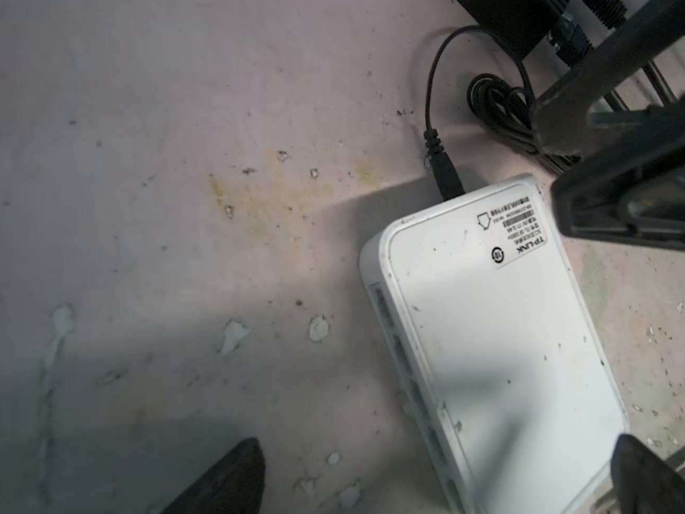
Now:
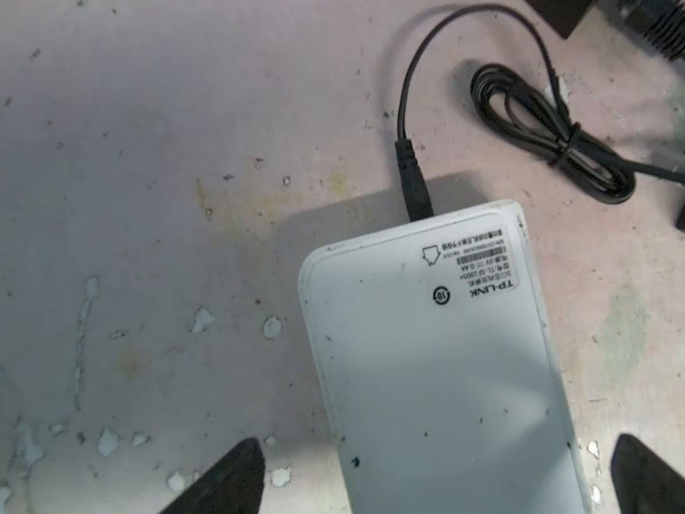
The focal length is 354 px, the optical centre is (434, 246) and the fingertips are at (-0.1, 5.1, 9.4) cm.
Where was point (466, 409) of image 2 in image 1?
[532, 350]
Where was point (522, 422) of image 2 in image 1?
[571, 352]
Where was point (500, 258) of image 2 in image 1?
[531, 220]
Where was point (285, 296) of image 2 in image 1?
[329, 293]
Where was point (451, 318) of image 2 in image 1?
[507, 274]
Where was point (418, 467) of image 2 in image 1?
[509, 413]
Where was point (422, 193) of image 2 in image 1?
[452, 176]
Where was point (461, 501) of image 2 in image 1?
[546, 433]
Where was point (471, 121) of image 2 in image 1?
[467, 121]
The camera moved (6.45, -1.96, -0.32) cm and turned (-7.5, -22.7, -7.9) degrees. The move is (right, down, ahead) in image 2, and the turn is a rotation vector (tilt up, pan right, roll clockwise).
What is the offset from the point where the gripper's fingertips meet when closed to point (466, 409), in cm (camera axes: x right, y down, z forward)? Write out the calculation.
Same point in image 1: (532, 350)
Lens distortion: small
Without the rotation = (532, 350) rotated by (7.5, 22.7, 7.9) degrees = (688, 342)
Disparity in x = 688 - 466 = 222 px
Pixels from centre = 688 - 434 = 254 px
Depth = (focal length * move right - pixels from centre * move ahead) / disparity = (354 * 6.45 - 254 * (-0.32)) / 222 = (2283.3 - (-81.28)) / 222 = 2364.58 / 222 = 10.7 cm
Right of the camera ≈ 0.9 cm
Down from the camera ≈ 4.5 cm
Offset = (right, down, depth) - fingertips = (0.9, 4.5, 10.7) - (-0.1, 5.1, 9.4) = (1.0, -0.6, 1.3) cm
Between the fingers? maybe
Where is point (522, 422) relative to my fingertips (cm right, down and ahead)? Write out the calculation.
Same point in image 1: (571, 352)
Lens distortion: small
Without the rotation = (571, 352) rotated by (7.5, 22.7, 7.9) degrees = (744, 357)
Disparity in x = 744 - 522 = 222 px
Pixels from centre = 744 - 434 = 310 px
Depth = (focal length * move right - pixels from centre * move ahead) / disparity = (354 * 6.45 - 310 * (-0.32)) / 222 = (2283.3 - (-99.2)) / 222 = 2382.5 / 222 = 10.7 cm
Right of the camera ≈ 2.6 cm
Down from the camera ≈ 4.9 cm
Offset = (right, down, depth) - fingertips = (2.6, 4.9, 10.7) - (-0.1, 5.1, 9.4) = (2.7, -0.2, 1.3) cm
Between the fingers? maybe
